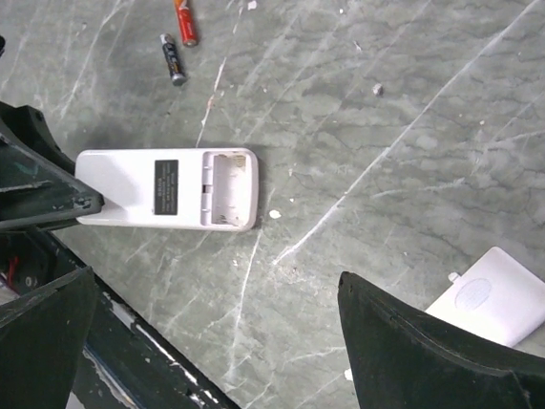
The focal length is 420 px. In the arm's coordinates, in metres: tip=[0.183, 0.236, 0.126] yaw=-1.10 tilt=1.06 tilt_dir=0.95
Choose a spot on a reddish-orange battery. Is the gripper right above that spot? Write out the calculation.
Reddish-orange battery: at (191, 33)
Spot straight below the gripper: (350, 262)
Gap right in the picture: about -0.116 m
Gap up in the picture: about 0.164 m
Picture right, in the arm's axes = (cos(yaw), sin(yaw)) = (cos(-1.10), sin(-1.10)) = (0.454, -0.891)
Picture up, in the arm's axes = (-sin(yaw), cos(yaw)) = (0.891, 0.454)
Move = gap right * picture right + gap up * picture up = -0.116 * (0.454, -0.891) + 0.164 * (0.891, 0.454) = (0.093, 0.178) m
Target = tip + move = (0.183, 0.236) + (0.093, 0.178) = (0.276, 0.414) m
Distance to move = sqrt(0.093^2 + 0.178^2) = 0.201 m
Lined up (within 0.02 m)? 0.201 >= 0.02, so no
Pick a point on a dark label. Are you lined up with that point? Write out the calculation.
Dark label: at (165, 183)
Spot straight below the gripper: (350, 262)
Gap right in the picture: about -0.112 m
Gap up in the picture: about 0.049 m
Picture right, in the arm's axes = (cos(yaw), sin(yaw)) = (cos(-1.10), sin(-1.10)) = (0.454, -0.891)
Picture up, in the arm's axes = (-sin(yaw), cos(yaw)) = (0.891, 0.454)
Move = gap right * picture right + gap up * picture up = -0.112 * (0.454, -0.891) + 0.049 * (0.891, 0.454) = (-0.007, 0.122) m
Target = tip + move = (0.183, 0.236) + (-0.007, 0.122) = (0.176, 0.358) m
Distance to move = sqrt((-0.007)^2 + 0.122^2) = 0.122 m
Lined up (within 0.02 m)? 0.122 >= 0.02, so no
